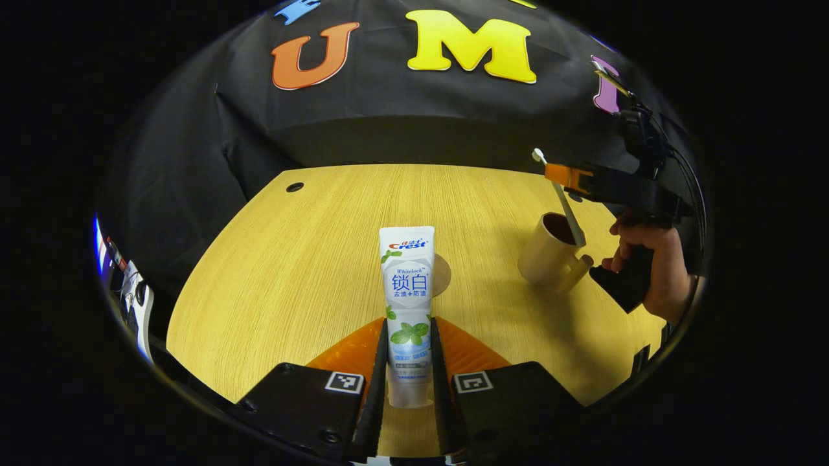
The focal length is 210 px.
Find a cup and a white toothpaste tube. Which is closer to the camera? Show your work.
Cup: at (551, 266), depth: about 23.0 cm
White toothpaste tube: at (407, 243), depth: about 12.8 cm
Comparison: 12.8 < 23.0
Closer: white toothpaste tube
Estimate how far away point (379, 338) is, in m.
0.11
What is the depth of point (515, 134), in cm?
46.3
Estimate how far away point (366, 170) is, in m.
0.54
